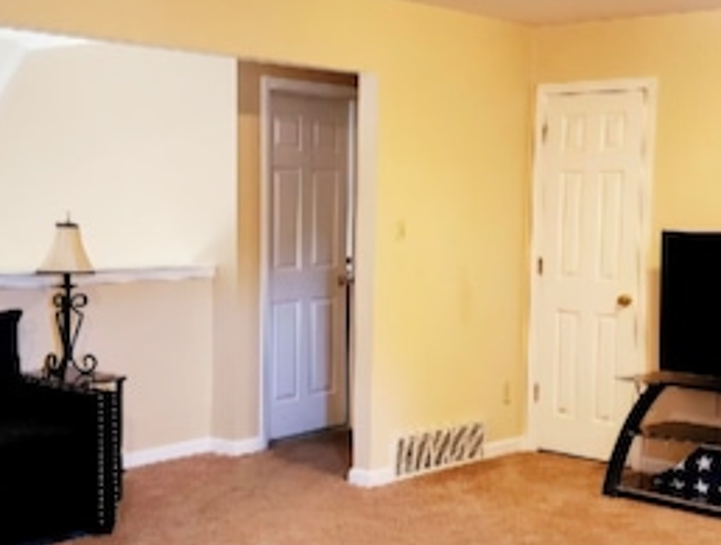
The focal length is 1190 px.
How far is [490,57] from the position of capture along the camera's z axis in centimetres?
611

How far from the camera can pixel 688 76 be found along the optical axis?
5826 mm

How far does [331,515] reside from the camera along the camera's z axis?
16.6 feet

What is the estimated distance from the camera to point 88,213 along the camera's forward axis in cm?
681

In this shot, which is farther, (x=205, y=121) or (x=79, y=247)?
(x=205, y=121)

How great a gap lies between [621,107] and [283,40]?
197cm

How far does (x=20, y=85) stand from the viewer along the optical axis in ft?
23.3

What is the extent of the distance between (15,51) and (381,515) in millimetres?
3692

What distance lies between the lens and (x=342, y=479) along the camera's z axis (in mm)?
5712

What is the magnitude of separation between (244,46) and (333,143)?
6.82 feet

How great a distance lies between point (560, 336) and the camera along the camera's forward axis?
20.9 feet

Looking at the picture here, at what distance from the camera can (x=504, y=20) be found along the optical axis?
20.2ft

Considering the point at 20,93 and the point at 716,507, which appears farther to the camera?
the point at 20,93

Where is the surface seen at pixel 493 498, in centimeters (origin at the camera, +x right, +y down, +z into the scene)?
(61, 104, 541)

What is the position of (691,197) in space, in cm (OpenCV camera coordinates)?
(162, -37, 584)

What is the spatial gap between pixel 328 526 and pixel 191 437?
1.62 meters

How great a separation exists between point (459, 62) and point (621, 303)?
4.83 ft

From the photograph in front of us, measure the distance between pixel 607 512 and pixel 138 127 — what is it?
3.27 m

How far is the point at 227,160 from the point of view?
246 inches

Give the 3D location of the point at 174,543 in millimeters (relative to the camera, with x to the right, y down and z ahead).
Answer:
(-731, 1066, 4626)
